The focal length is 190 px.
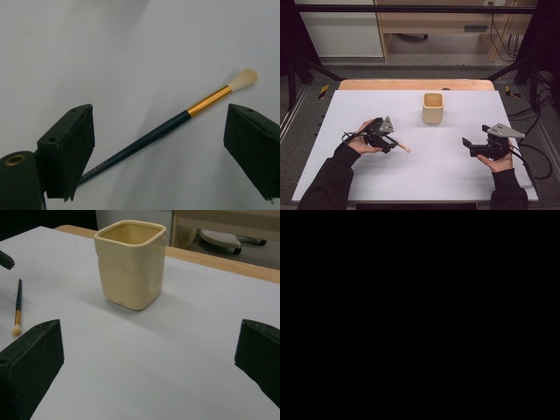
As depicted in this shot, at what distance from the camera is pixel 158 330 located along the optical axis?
27.0 cm

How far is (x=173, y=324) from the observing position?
279mm

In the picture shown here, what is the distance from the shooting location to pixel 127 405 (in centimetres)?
19.4

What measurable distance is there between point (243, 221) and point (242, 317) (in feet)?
3.92

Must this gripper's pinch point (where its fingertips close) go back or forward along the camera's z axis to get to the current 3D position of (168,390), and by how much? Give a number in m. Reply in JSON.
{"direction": "forward", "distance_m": 0.094}

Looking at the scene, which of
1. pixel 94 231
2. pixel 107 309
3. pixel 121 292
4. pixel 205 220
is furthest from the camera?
pixel 205 220

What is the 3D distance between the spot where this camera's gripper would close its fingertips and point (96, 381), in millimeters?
132

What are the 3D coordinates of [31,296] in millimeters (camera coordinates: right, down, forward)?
(-195, -34, 333)

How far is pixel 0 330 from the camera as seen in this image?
272 millimetres

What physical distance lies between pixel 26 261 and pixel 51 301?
191 millimetres

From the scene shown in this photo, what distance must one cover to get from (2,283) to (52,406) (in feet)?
0.97

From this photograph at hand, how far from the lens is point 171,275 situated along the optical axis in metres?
0.38

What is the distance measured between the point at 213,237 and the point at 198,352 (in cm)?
176.2

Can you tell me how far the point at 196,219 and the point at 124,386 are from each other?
141.6cm

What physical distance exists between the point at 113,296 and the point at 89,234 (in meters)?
0.39

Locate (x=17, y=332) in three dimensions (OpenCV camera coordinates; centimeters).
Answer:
(-17.5, 2.4, 26.1)

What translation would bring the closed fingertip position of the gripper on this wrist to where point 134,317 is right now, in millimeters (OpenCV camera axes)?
(-11, -5, 177)

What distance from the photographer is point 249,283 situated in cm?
35.5

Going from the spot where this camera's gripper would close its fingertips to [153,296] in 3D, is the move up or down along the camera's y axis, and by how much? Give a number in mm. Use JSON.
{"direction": "up", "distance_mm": 38}

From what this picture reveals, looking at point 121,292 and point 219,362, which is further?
point 121,292

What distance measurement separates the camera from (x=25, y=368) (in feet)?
0.21

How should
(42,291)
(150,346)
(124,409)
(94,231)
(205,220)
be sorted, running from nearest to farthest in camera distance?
(124,409), (150,346), (42,291), (94,231), (205,220)

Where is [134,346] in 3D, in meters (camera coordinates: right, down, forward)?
(-0.008, 0.041, 0.250)

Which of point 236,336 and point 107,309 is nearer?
point 236,336

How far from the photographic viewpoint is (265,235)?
3.909ft

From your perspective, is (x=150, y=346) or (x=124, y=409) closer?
(x=124, y=409)

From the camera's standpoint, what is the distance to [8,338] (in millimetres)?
260
